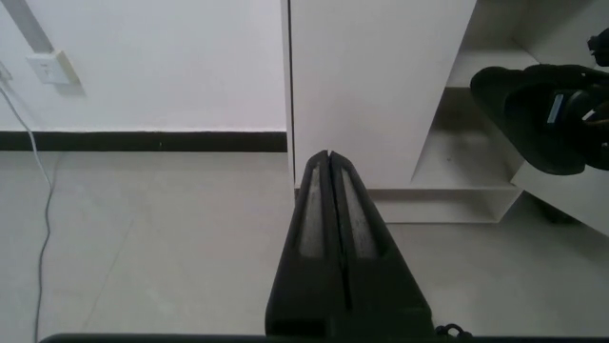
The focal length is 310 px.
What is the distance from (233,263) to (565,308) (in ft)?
2.119

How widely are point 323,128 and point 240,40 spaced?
0.943 feet

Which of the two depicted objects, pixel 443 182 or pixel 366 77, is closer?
pixel 366 77

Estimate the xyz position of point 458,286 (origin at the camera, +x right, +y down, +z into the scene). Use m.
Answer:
(0.309, 0.219, 0.603)

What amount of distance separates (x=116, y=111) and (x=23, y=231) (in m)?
0.325

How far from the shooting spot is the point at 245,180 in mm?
746

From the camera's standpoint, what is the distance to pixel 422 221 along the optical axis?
686 millimetres

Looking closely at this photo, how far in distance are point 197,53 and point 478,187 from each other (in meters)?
0.627

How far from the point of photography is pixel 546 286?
1.983 feet

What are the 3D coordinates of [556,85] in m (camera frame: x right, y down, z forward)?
(0.283, -0.100, 0.337)

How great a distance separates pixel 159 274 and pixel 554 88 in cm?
68.7

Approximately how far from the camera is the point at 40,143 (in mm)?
782

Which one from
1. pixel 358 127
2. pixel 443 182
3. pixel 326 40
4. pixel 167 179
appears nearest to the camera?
pixel 326 40

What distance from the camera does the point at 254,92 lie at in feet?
2.298

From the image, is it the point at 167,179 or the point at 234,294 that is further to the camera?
the point at 167,179

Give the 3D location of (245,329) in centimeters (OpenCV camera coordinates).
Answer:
(-9.8, 27.1, 54.1)

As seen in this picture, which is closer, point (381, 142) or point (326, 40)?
point (326, 40)

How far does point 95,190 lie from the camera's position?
0.729 m

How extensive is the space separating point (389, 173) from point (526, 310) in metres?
0.371

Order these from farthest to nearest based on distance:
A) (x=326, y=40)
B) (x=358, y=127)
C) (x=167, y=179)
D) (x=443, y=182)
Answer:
(x=167, y=179) > (x=443, y=182) > (x=358, y=127) > (x=326, y=40)

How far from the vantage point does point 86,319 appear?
0.554 meters

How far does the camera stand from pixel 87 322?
551 mm

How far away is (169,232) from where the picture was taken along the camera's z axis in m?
0.663
